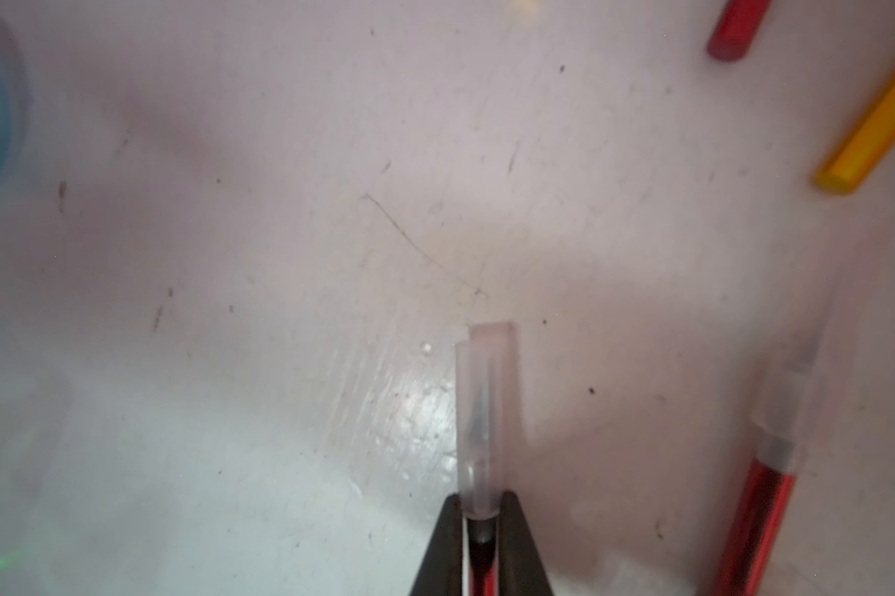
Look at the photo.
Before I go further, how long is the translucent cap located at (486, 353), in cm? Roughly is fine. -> 5 cm
